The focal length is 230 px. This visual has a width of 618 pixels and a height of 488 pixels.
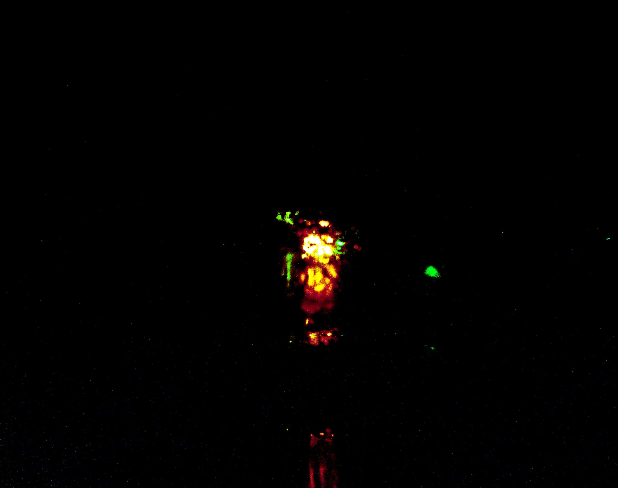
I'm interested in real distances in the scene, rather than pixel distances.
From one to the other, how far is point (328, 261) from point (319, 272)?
110 cm

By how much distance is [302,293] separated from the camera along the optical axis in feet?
23.3

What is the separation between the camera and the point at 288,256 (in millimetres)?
49366

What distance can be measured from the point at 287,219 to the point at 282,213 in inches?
185

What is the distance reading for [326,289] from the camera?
7.62 meters

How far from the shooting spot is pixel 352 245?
46262 mm

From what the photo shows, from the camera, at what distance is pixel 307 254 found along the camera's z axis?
17573mm

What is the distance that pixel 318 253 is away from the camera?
17637 millimetres

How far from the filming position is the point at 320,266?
58.1 feet

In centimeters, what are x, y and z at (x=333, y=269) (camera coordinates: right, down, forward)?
(116, 153, 1354)

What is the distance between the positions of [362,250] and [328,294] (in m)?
22.2

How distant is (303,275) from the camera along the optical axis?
1093cm

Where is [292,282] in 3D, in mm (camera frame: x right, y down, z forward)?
(-815, 1529, 8944)

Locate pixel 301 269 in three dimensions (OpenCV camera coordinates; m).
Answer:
(-0.65, 1.51, 12.98)

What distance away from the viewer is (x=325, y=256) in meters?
17.6

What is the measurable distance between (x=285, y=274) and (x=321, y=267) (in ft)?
23.1
